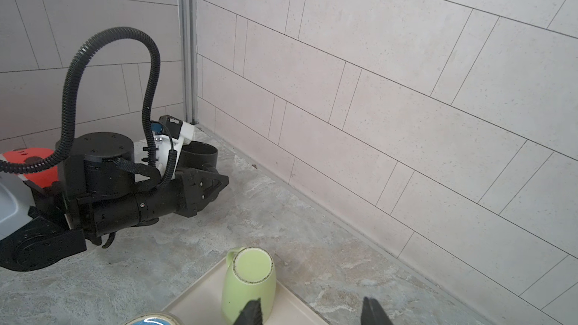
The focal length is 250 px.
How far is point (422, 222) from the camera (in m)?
0.55
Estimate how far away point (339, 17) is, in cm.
48.7
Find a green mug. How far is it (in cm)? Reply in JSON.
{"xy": [249, 283], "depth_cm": 35.1}
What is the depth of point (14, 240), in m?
0.24
